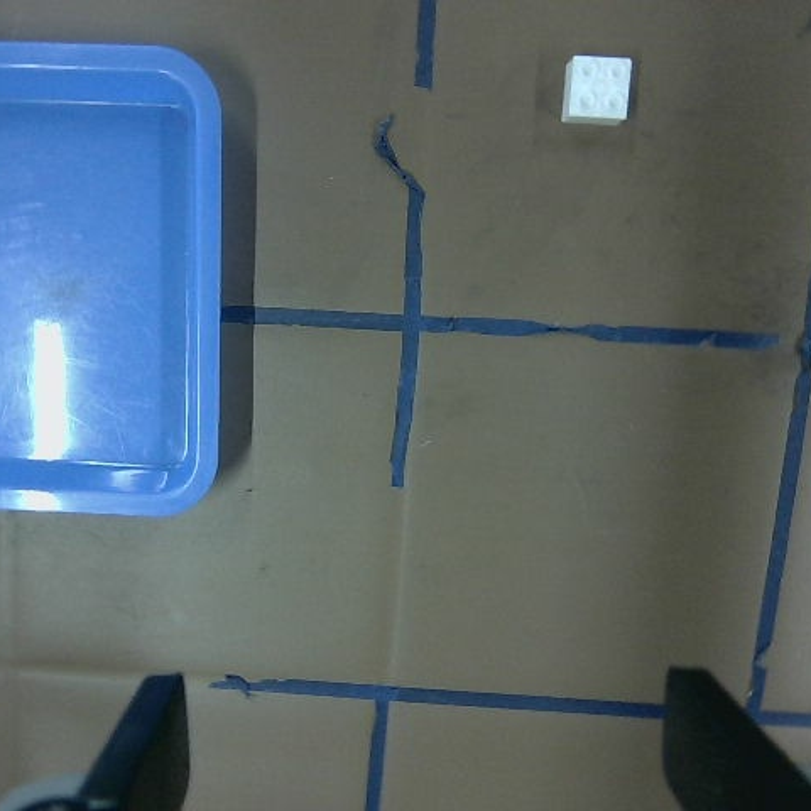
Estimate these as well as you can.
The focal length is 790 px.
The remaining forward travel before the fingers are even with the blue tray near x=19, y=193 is 0.325 metres.
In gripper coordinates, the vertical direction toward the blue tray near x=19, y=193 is up.
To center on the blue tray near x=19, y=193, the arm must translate left.
